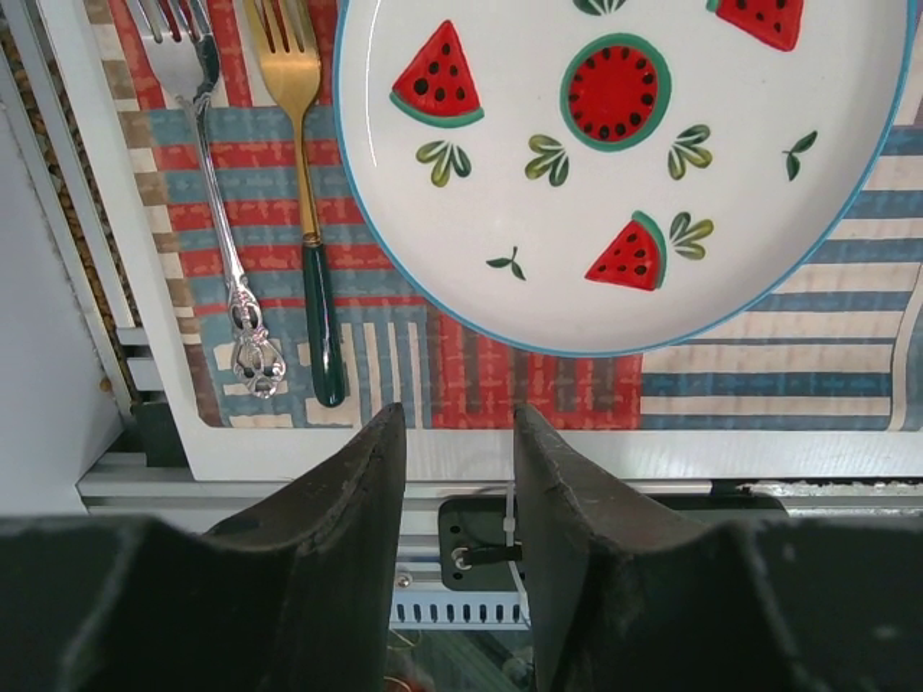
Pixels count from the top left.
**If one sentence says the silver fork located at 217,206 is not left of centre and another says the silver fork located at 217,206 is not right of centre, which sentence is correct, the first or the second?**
the second

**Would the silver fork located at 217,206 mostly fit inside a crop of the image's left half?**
yes

